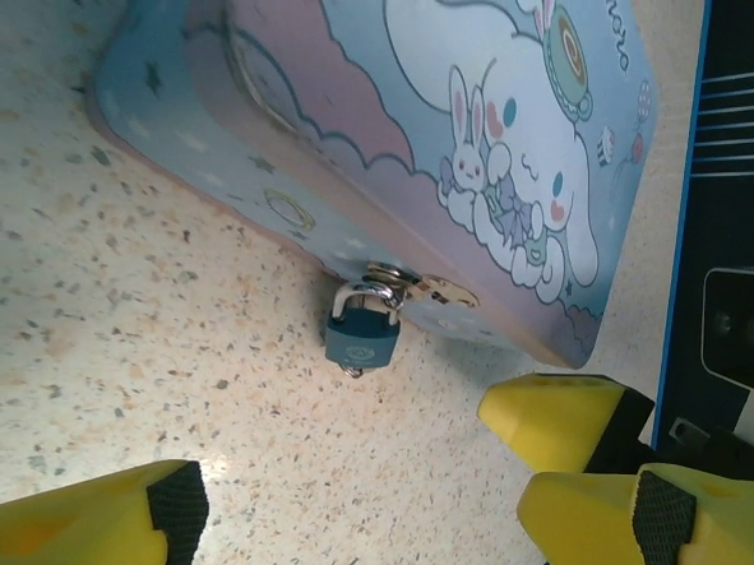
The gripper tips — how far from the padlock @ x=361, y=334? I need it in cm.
8.1

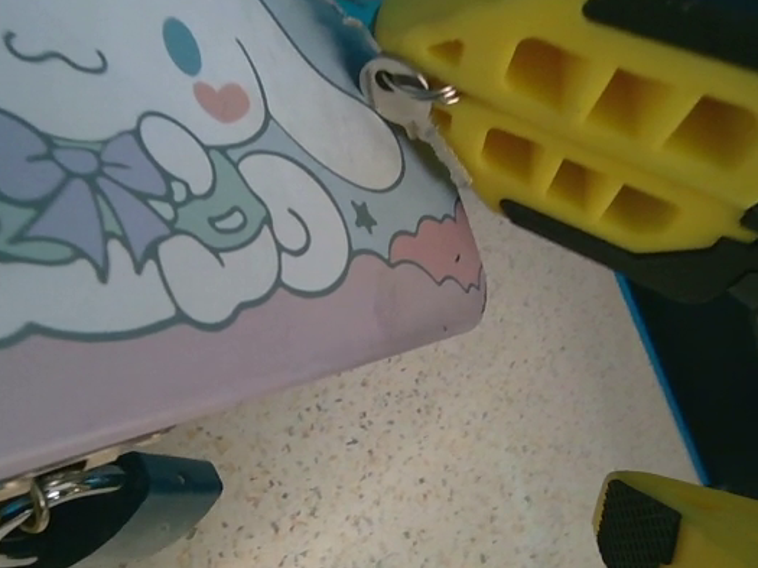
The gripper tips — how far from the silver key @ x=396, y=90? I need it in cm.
7.0

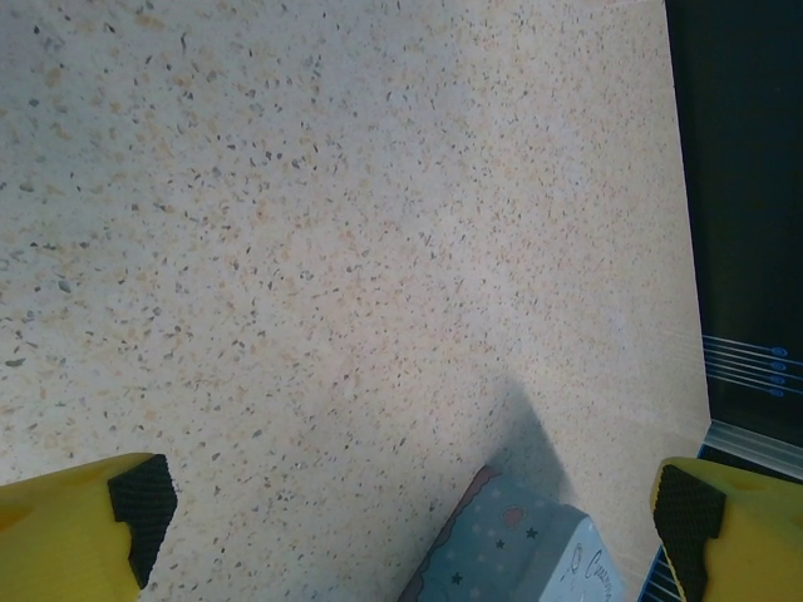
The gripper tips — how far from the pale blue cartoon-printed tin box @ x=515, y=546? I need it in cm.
24.2

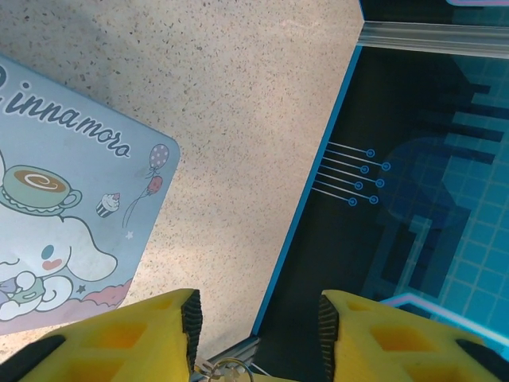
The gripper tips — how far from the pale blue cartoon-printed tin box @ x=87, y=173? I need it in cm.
12.4

